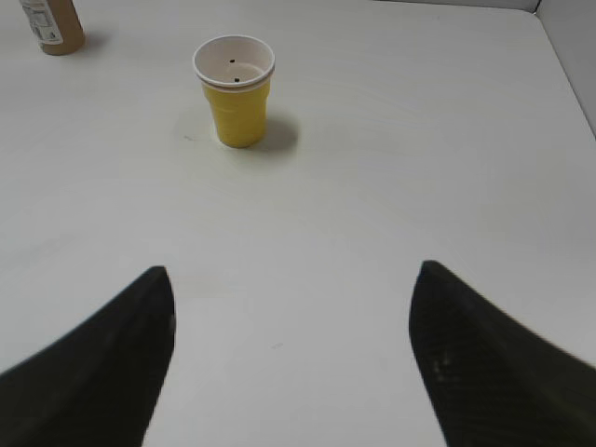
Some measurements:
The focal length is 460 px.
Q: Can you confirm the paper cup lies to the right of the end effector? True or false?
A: False.
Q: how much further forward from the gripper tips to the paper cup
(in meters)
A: About 0.289m.
